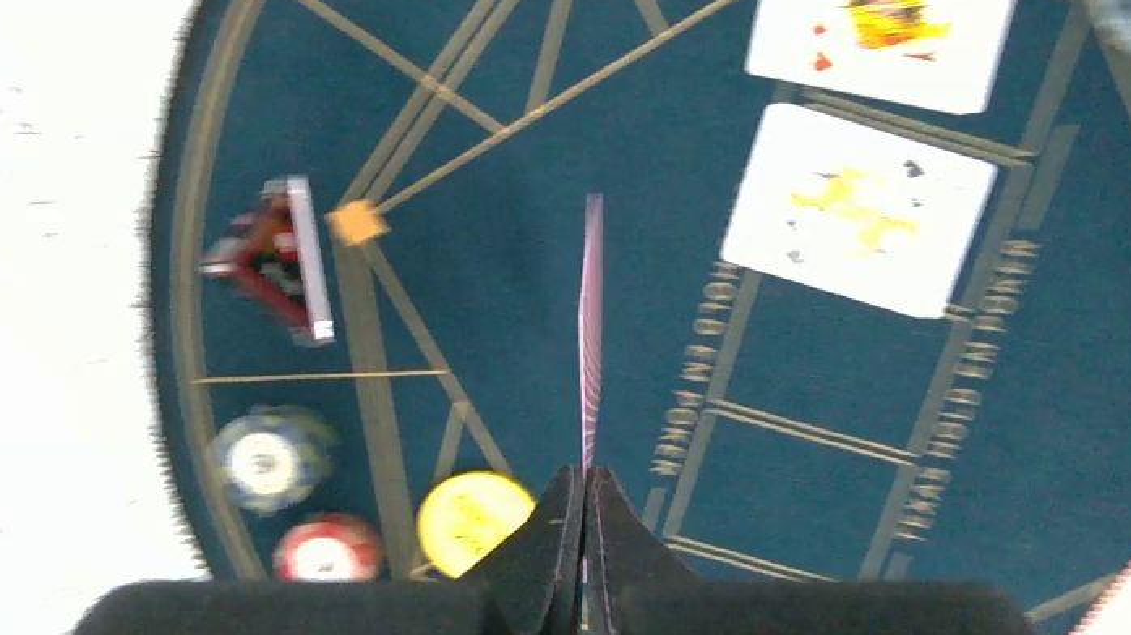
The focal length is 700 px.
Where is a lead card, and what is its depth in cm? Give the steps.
Position in the image: (861, 203)
Opposite edges: (744, 178), (967, 245)
Apparent size = sqrt((967 - 744)^2 + (245 - 178)^2) = 233 px
Actual size ≈ 9.3 cm
Distance from the camera = focal length * actual size / apparent size = 700 * 9.3 / 233 = 27.9 cm
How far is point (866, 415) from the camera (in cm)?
29.0
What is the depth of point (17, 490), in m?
0.32
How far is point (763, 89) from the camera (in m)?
0.27
